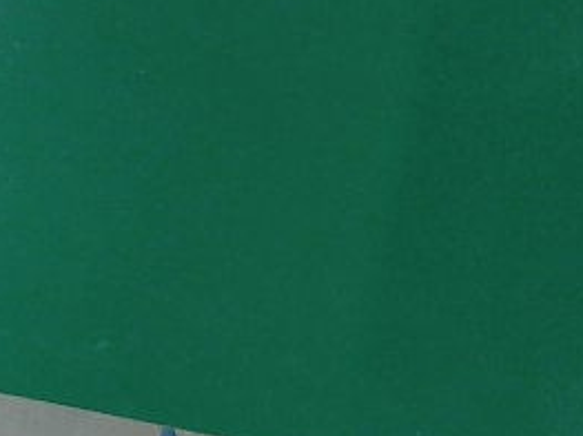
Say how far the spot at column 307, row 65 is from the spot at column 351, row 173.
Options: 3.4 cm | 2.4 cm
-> 3.4 cm
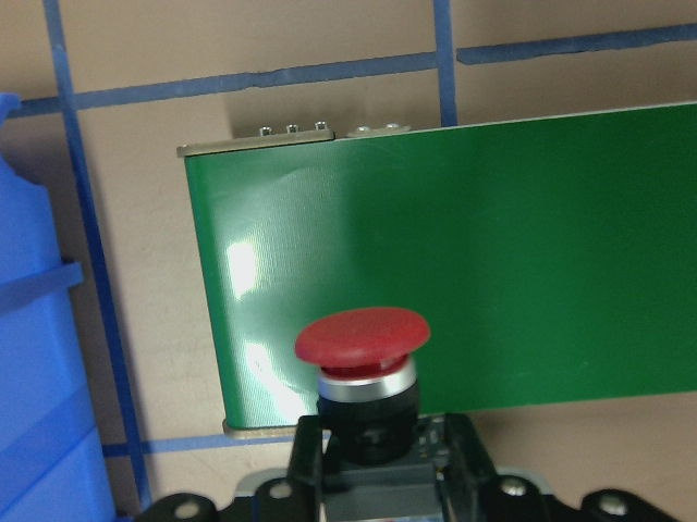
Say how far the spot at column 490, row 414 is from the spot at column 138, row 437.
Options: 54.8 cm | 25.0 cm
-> 25.0 cm
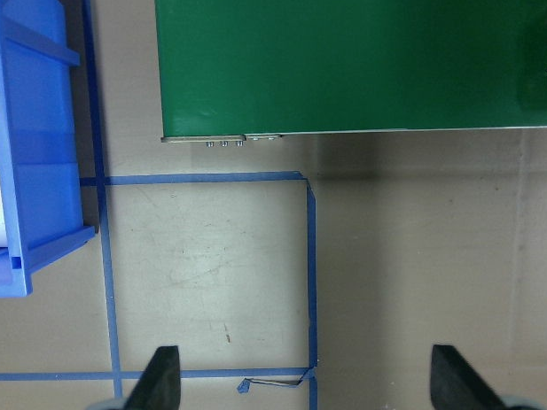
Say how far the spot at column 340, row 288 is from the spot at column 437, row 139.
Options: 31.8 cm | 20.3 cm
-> 20.3 cm
